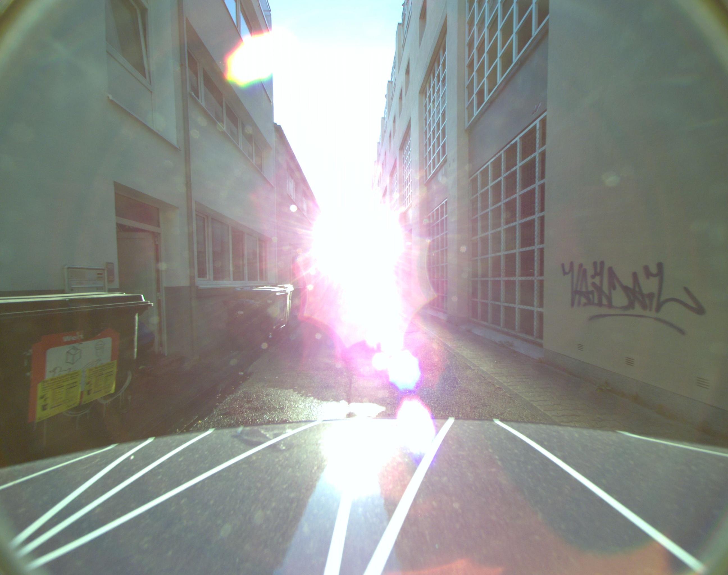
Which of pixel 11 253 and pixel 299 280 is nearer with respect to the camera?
pixel 11 253

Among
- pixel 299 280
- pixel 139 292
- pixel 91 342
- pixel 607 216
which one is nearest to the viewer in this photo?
pixel 91 342

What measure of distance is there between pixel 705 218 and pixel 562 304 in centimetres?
183

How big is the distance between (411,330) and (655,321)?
5.82 m

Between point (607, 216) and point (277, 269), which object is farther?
point (277, 269)

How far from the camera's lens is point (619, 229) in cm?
301

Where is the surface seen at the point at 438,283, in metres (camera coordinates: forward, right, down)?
(10.77, 3.07, -0.27)

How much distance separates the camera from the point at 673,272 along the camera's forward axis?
251cm

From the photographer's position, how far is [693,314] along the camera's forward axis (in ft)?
7.84

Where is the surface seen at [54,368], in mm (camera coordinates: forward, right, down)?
(1911, -2322, 582)

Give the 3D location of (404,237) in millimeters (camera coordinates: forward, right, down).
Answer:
(17248, 2613, -3524)

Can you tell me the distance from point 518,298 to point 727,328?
10.8 feet

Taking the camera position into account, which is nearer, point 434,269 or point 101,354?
point 101,354

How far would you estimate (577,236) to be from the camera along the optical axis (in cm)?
355

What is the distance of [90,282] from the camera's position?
2906 millimetres

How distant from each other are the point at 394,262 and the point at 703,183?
24697mm

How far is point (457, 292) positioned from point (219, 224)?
6.68m

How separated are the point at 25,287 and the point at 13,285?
9 centimetres

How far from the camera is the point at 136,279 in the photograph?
166 inches

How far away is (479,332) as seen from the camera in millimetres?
7031

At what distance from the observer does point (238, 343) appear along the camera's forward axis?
207 inches

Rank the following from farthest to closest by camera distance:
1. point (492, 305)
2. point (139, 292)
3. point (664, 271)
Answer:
point (492, 305) → point (139, 292) → point (664, 271)

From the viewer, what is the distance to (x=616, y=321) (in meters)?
3.08
